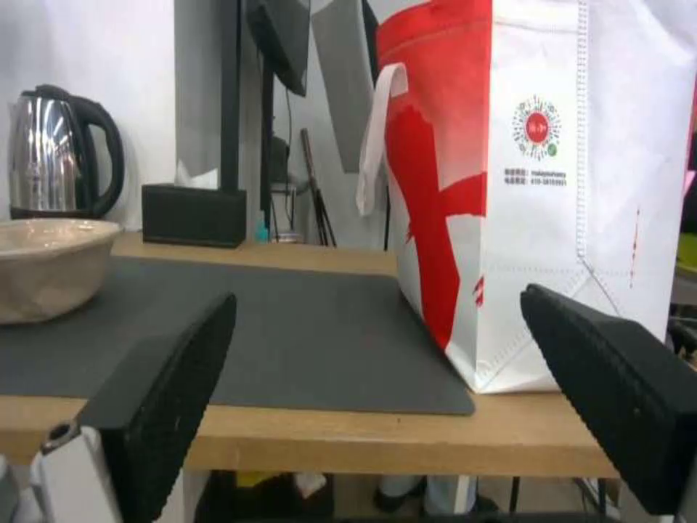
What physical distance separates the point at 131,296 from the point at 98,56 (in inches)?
23.63

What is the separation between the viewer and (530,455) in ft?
0.88

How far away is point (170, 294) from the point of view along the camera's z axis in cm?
49.4

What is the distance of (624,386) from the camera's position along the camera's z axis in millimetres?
77

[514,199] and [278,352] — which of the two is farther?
[278,352]

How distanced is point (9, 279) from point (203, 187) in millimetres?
524

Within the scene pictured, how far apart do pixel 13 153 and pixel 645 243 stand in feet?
3.42

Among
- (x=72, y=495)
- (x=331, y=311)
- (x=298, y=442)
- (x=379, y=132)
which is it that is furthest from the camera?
(x=331, y=311)

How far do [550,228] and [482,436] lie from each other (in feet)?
0.50

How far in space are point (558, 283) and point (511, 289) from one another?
4.3 centimetres

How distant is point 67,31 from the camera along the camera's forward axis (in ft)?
2.60

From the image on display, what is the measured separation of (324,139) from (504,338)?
2.82 meters

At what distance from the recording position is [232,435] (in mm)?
247

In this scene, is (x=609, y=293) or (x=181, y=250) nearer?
(x=609, y=293)

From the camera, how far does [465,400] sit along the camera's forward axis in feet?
1.02

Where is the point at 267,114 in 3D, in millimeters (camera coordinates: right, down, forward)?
(-333, -446, 1376)

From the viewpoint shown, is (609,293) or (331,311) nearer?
(609,293)

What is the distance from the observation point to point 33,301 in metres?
0.34

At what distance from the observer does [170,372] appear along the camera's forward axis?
0.266 ft

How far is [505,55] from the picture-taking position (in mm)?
310

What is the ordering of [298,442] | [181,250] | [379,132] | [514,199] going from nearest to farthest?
[298,442], [514,199], [379,132], [181,250]

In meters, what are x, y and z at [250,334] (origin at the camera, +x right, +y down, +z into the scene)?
(-0.116, 0.060, 0.401)

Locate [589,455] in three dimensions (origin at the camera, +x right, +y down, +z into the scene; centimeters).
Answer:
(18.6, 11.2, 27.2)
